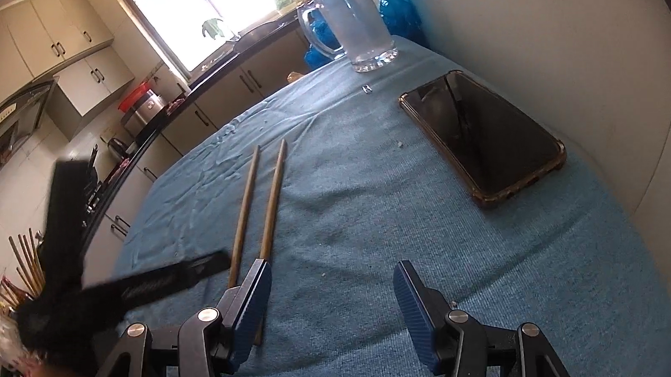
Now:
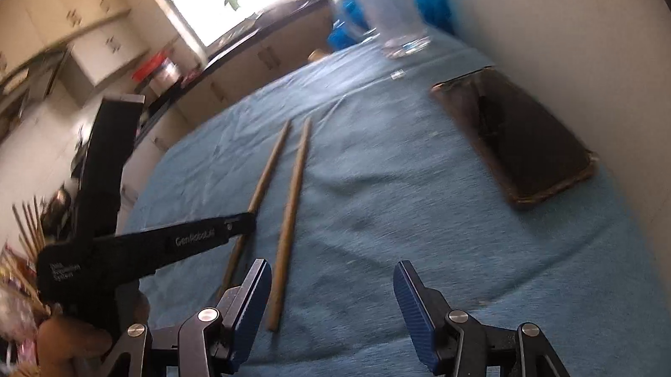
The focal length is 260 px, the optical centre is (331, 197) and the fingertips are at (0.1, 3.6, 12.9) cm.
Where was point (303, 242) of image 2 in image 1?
[282, 258]
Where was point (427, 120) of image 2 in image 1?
[394, 130]
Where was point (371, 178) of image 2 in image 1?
[343, 192]
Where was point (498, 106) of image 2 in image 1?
[466, 106]
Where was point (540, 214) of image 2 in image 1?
[508, 210]
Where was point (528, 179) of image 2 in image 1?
[495, 177]
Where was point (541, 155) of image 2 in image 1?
[507, 151]
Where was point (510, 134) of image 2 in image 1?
[476, 133]
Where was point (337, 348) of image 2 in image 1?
[316, 356]
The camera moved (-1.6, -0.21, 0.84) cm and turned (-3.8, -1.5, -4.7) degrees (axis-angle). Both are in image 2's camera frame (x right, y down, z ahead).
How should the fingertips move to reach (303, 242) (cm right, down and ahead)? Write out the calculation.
Match in image 1: (282, 258)
Lens distortion: too large to triangulate
Estimated depth ≈ 19.1 cm
Right of the camera = (x - centre x) * depth / focal length = (303 - 331) * 19.1 / 260 = -2.1 cm
Down from the camera = (y - centre y) * depth / focal length = (242 - 197) * 19.1 / 260 = 3.3 cm
From the fingertips = (right, down, depth) - fingertips = (-2.1, 3.3, 19.1) - (0.1, 3.6, 12.9) = (-2.2, -0.3, 6.2) cm
Is that point where the fingertips would close? no
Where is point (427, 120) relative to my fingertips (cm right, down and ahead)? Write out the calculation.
Match in image 1: (394, 130)
Lens distortion: too large to triangulate
Estimated depth ≈ 21.5 cm
Right of the camera ≈ 8.7 cm
Down from the camera ≈ -6.9 cm
From the fingertips = (right, down, depth) - fingertips = (8.7, -6.9, 21.5) - (0.1, 3.6, 12.9) = (8.6, -10.5, 8.6) cm
Is that point where the fingertips would close? no
